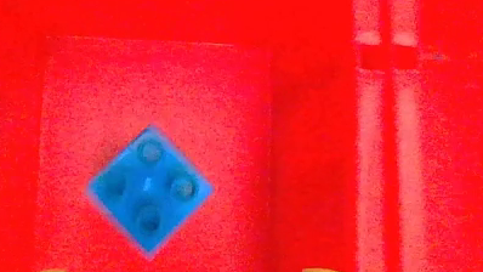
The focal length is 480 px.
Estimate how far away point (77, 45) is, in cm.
20.1
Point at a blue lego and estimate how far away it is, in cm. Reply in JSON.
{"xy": [149, 187], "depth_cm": 15.8}
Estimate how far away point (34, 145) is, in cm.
18.5
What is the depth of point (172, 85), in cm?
20.3
